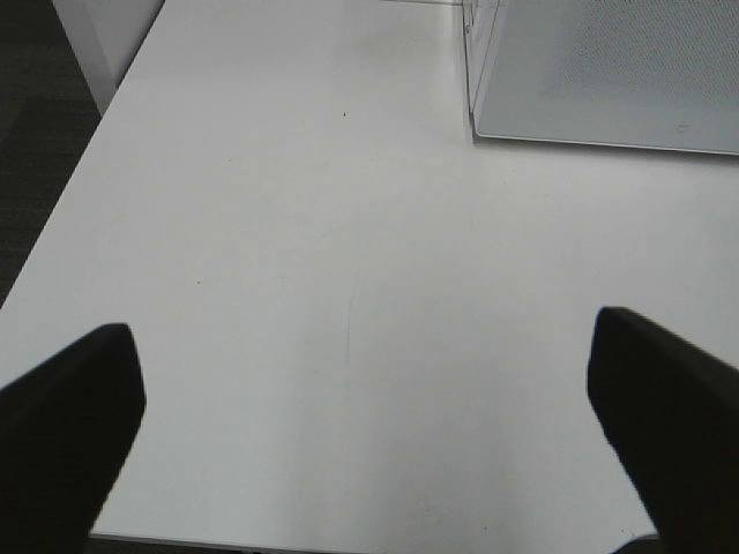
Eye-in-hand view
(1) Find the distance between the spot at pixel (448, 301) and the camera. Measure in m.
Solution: 0.428 meters or so.
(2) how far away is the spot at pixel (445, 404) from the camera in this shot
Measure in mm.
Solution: It's roughly 378 millimeters from the lens.
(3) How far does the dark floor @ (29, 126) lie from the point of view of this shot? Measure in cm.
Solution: I'd say 156.0 centimeters.
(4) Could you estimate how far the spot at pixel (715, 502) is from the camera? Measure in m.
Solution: 0.085 meters.
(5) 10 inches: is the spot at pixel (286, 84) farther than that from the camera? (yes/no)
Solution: yes
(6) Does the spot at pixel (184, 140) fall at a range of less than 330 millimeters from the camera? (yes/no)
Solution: no
